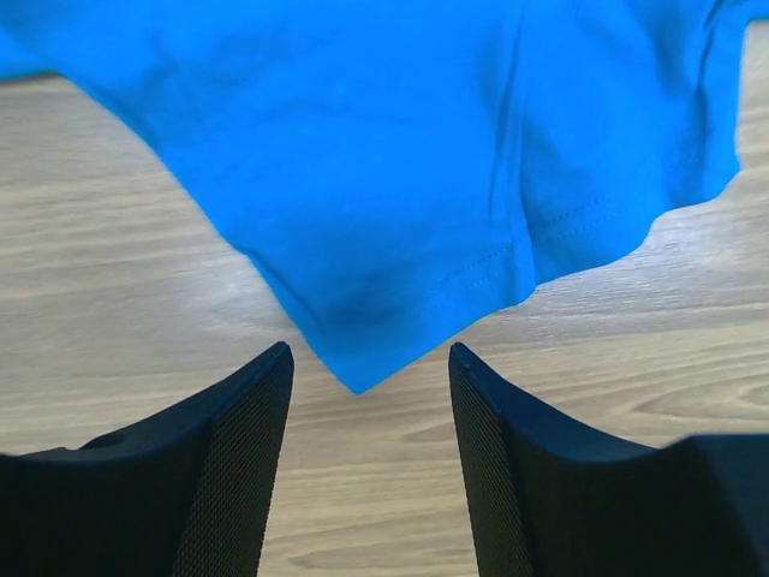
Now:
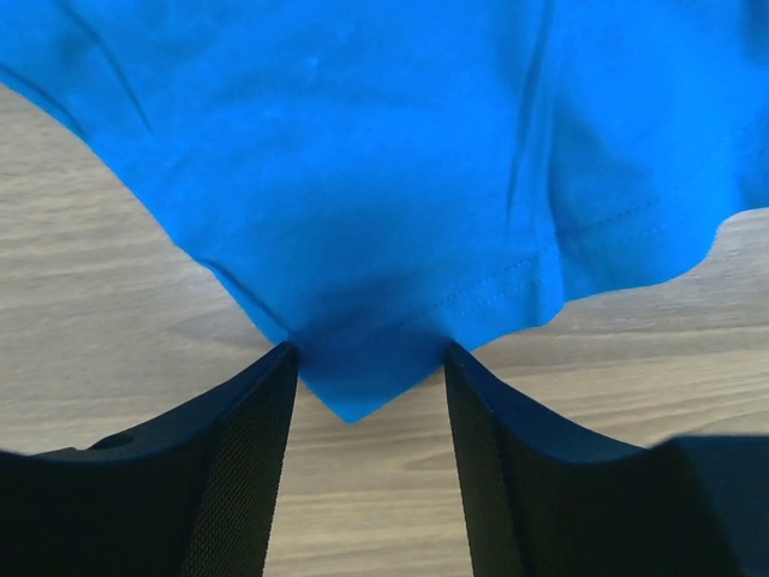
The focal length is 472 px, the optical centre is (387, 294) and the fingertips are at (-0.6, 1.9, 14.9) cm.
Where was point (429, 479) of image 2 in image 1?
[426, 450]
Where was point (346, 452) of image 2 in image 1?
[352, 425]
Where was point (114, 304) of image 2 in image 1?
[162, 288]
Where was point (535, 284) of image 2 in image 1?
[512, 268]
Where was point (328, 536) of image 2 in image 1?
[333, 510]
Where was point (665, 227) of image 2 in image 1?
[609, 219]
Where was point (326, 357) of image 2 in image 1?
[339, 335]
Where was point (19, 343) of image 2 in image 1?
[74, 323]
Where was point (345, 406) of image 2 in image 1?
[354, 378]
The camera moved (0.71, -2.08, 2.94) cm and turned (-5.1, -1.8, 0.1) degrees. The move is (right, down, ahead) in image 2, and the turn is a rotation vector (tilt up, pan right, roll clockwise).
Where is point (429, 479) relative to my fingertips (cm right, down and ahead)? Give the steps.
In image 1: (426, 450)
Lens distortion: small
With the camera's turn undone = (426, 450) rotated by (5.1, 1.8, -0.1) degrees = (440, 405)
Disparity in y = 405 - 479 = -74 px
Pixels from centre = 405 - 294 = 111 px
Depth = (focal length × move down - pixels from centre × move ahead) / disparity = (472 × (-2.08) - 111 × 2.94) / (-74) = (-981.76 - 326.34) / (-74) = -1308.1 / (-74) = 17.7 cm
Right of the camera = (x - centre x) × depth / focal length = (429 - 387) × 17.7 / 472 = 1.6 cm
Down from the camera = (y - centre y) × depth / focal length = (479 - 294) × 17.7 / 472 = 6.9 cm
From the fingertips = (right, down, depth) - fingertips = (1.6, 6.9, 17.7) - (-0.6, 1.9, 14.9) = (2.2, 5.0, 2.8) cm
If I closed now, would that point be between the fingertips? no
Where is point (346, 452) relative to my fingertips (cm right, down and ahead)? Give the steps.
In image 1: (352, 425)
Lens distortion: small
With the camera's turn undone = (352, 425) rotated by (5.1, 1.8, -0.1) degrees = (368, 381)
Disparity in y = 381 - 452 = -71 px
Pixels from centre = 381 - 294 = 87 px
Depth = (focal length × move down - pixels from centre × move ahead) / disparity = (472 × (-2.08) - 87 × 2.94) / (-71) = (-981.76 - 255.78) / (-71) = -1237.54 / (-71) = 17.4 cm
Right of the camera = (x - centre x) × depth / focal length = (346 - 387) × 17.4 / 472 = -1.5 cm
Down from the camera = (y - centre y) × depth / focal length = (452 - 294) × 17.4 / 472 = 5.8 cm
From the fingertips = (right, down, depth) - fingertips = (-1.5, 5.8, 17.4) - (-0.6, 1.9, 14.9) = (-0.9, 3.9, 2.5) cm
If I closed now, would that point be between the fingertips? no
